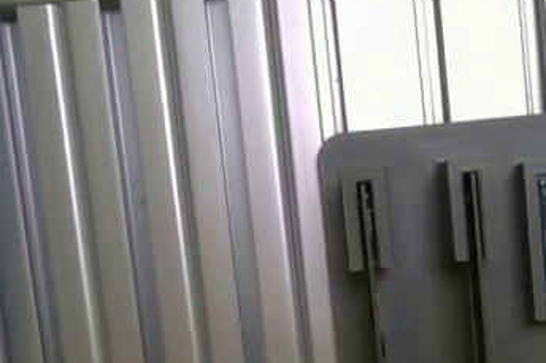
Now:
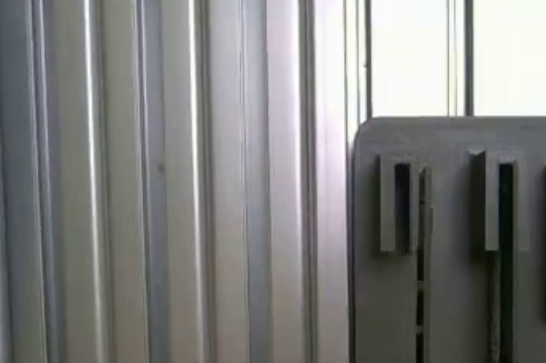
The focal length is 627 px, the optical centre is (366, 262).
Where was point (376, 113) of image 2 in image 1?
[349, 126]
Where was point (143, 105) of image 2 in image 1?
[118, 139]
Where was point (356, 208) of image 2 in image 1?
[334, 225]
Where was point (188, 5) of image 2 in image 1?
[152, 36]
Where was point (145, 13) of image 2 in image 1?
[111, 48]
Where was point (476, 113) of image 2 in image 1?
[449, 119]
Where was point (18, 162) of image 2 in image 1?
[3, 206]
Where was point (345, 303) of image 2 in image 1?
[332, 319]
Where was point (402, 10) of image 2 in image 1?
[365, 21]
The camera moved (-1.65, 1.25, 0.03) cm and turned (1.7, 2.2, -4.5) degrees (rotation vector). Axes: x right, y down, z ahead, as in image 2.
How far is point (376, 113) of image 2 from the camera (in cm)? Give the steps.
Match in image 1: (349, 126)
Lens distortion: small
With the camera's turn undone = (349, 126) rotated by (-1.7, -2.2, 4.5) degrees = (335, 143)
Parallax in x = 335 - 376 = -41 px
Pixels from centre = 335 - 366 = -31 px
Depth = (focal length × move right - pixels from centre × move ahead) / parallax = (627 × (-1.65) - (-31) × 0.03) / (-41) = (-1034.55 - (-0.93)) / (-41) = -1033.62 / (-41) = 25.2 cm
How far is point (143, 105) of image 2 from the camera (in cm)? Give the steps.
Match in image 1: (118, 139)
Lens distortion: small
With the camera's turn undone = (118, 139) rotated by (-1.7, -2.2, 4.5) degrees = (101, 136)
Parallax in x = 101 - 143 = -42 px
Pixels from centre = 101 - 366 = -265 px
Depth = (focal length × move right - pixels from centre × move ahead) / parallax = (627 × (-1.65) - (-265) × 0.03) / (-42) = (-1034.55 - (-7.95)) / (-42) = -1026.6 / (-42) = 24.4 cm
